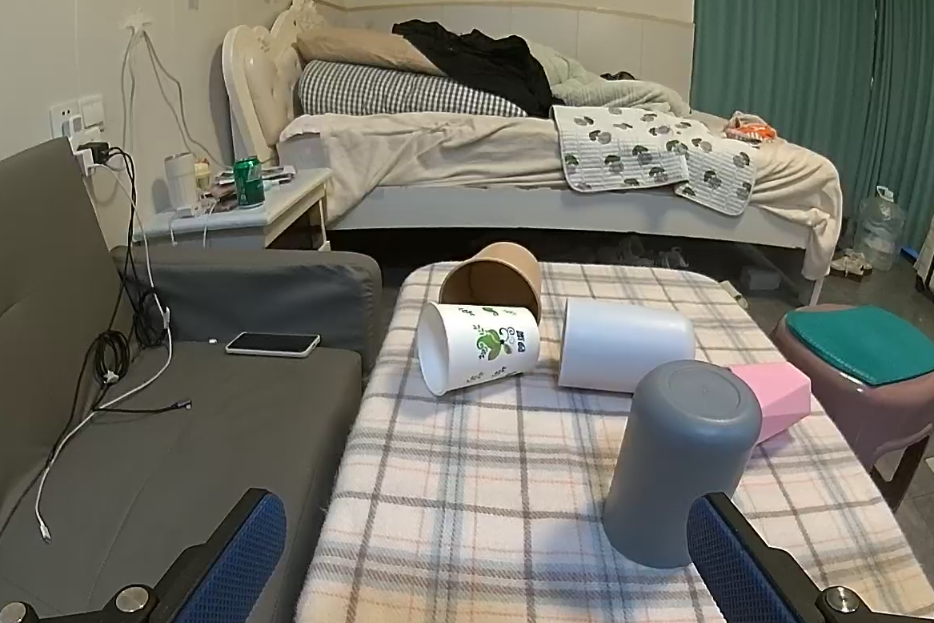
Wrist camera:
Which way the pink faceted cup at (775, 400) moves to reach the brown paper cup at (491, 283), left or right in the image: left.
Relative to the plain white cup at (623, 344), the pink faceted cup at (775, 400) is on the right in the image.
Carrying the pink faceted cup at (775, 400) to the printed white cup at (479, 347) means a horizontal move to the left in the frame.
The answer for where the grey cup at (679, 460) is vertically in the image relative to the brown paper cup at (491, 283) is down.
